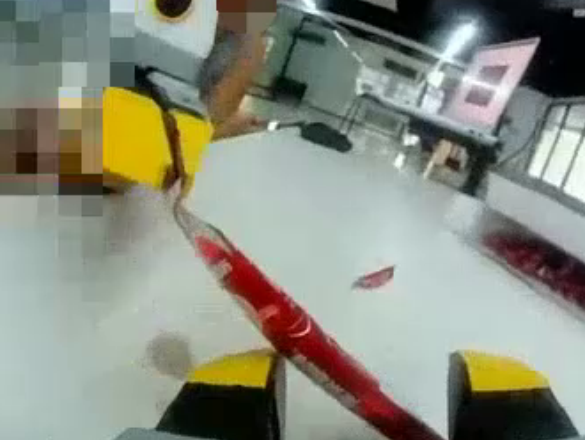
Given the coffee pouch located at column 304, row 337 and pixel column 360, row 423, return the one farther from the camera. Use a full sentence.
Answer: Depth comparison of the coffee pouch located at column 304, row 337 and pixel column 360, row 423: the farther is pixel column 360, row 423.
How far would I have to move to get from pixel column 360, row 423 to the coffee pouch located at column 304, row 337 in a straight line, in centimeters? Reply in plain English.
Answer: Straight-line distance, pixel column 360, row 423 to the coffee pouch located at column 304, row 337: 6.0 cm.
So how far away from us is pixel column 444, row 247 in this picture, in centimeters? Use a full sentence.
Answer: From the lens, pixel column 444, row 247 is about 35.7 cm away.
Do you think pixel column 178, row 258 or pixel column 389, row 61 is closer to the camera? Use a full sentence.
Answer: Depth-wise, of pixel column 178, row 258 and pixel column 389, row 61, the nearer is pixel column 178, row 258.
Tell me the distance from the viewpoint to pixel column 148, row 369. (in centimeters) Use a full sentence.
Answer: Measured from the camera, pixel column 148, row 369 is 12.3 cm away.
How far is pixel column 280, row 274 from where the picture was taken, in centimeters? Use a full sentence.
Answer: From where the picture was taken, pixel column 280, row 274 is about 22.0 cm away.
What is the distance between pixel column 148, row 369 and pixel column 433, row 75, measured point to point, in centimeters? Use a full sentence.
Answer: Pixel column 148, row 369 and pixel column 433, row 75 are 491.9 cm apart.
